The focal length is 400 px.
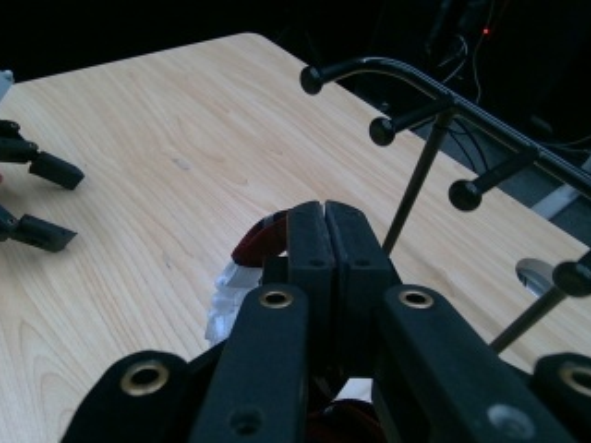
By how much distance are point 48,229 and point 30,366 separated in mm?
99

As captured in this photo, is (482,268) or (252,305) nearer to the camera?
(252,305)

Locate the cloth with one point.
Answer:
(255, 244)

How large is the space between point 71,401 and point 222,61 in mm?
476

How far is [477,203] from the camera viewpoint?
149mm

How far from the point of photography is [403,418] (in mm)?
68

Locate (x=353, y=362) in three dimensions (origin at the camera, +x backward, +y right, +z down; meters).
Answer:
(-0.083, 0.012, 0.029)

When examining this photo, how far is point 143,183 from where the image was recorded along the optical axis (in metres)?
0.391

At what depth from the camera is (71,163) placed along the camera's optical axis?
0.397 meters

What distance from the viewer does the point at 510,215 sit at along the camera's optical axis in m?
0.435

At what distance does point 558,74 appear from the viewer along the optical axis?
1.292m

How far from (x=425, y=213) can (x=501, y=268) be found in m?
0.088

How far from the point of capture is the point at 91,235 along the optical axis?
1.119 ft

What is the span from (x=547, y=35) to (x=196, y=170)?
143.6cm

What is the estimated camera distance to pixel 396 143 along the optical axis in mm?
496

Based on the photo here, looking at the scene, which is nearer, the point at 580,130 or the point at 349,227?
the point at 349,227

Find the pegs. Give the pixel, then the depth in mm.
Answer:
(462, 194), 148 mm

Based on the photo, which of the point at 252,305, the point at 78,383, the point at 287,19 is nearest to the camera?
the point at 252,305

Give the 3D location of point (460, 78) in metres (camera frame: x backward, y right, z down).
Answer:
(-1.762, 0.723, -0.627)
